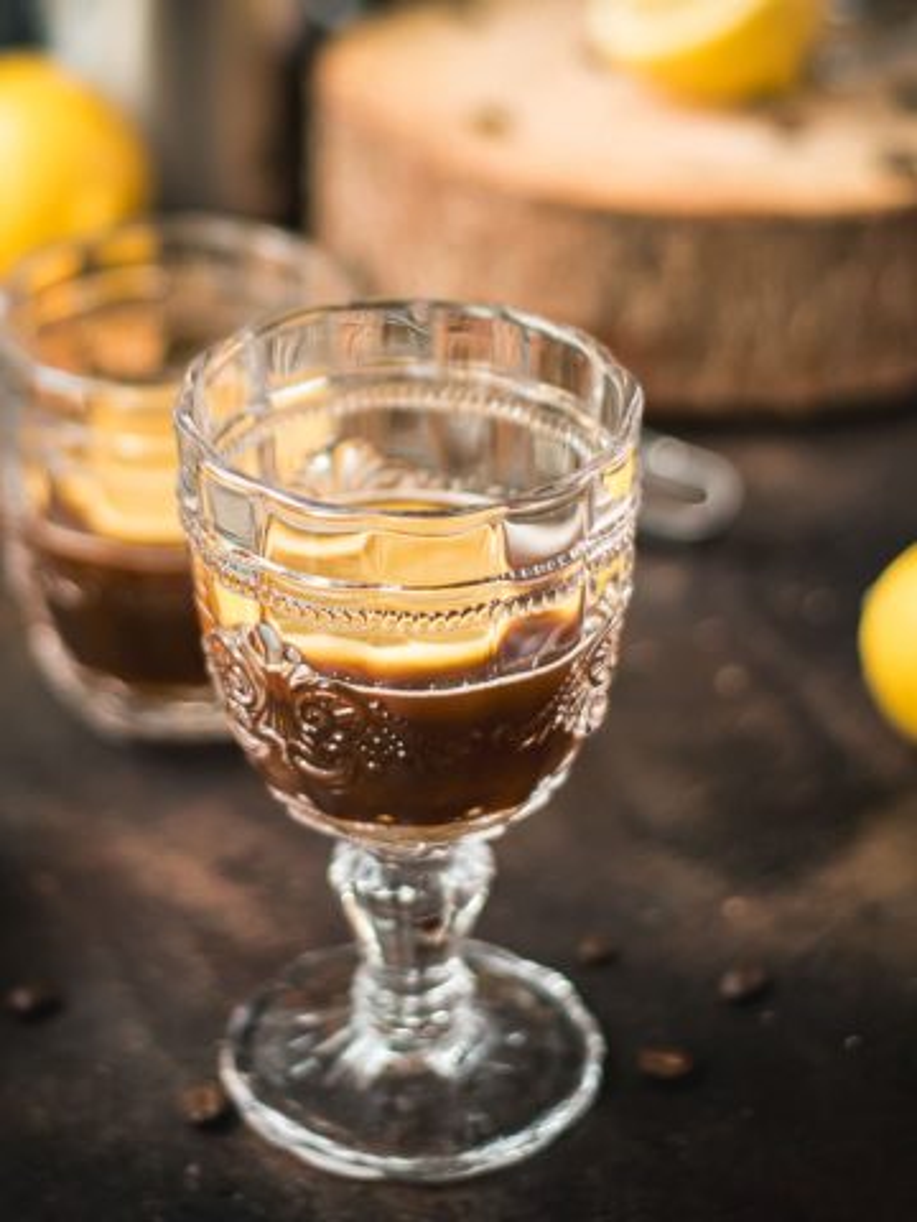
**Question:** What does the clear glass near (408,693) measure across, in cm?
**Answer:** 6.8 cm

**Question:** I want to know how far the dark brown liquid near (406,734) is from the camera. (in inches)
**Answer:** 22.8 in

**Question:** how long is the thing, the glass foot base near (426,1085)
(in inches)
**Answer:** 2.7 in

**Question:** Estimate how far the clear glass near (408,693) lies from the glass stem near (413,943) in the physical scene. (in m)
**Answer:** 0.071 m

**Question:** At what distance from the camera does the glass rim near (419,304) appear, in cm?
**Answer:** 62.5 cm

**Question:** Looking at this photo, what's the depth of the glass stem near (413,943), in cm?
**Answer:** 62.8 cm

